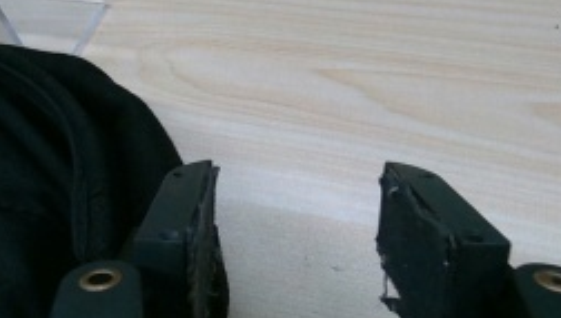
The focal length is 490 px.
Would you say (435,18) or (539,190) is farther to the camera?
(435,18)

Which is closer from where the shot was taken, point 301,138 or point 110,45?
point 301,138

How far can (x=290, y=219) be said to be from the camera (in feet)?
0.578

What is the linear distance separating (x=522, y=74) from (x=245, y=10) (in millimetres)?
131

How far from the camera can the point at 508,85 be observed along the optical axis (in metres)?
0.210

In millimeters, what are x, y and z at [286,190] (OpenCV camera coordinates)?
(2, 12, 183)

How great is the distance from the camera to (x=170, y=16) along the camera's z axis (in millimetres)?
244

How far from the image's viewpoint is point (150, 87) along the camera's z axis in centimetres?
21.6

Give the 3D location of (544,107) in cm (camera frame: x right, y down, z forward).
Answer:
(10.7, -2.1, 20.2)

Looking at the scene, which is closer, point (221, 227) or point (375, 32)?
point (221, 227)

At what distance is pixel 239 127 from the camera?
0.659 ft

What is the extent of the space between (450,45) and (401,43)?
2.2cm

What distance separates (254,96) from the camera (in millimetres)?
211

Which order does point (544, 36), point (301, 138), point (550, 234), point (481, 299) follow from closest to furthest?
point (481, 299) → point (550, 234) → point (301, 138) → point (544, 36)

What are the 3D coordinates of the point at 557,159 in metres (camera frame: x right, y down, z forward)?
(0.104, 0.000, 0.188)

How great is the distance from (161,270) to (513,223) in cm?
14.3

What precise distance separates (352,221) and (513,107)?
86 mm

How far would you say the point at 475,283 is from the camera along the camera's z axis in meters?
0.070

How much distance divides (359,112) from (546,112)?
0.075m

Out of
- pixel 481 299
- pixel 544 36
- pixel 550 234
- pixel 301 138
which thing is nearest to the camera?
pixel 481 299

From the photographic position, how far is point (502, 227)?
17.2cm

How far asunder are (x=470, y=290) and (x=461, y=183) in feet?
0.392

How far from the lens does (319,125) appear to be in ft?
0.658
